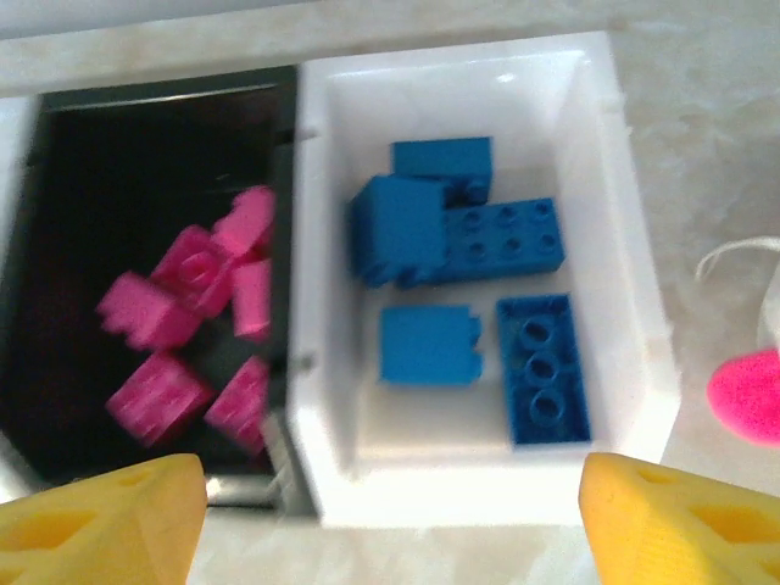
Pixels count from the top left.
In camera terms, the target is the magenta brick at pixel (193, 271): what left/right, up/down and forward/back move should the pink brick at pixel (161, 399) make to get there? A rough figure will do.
right by 0.01 metres; up by 0.06 metres; forward by 0.02 metres
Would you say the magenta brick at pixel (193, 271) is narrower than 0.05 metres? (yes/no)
yes
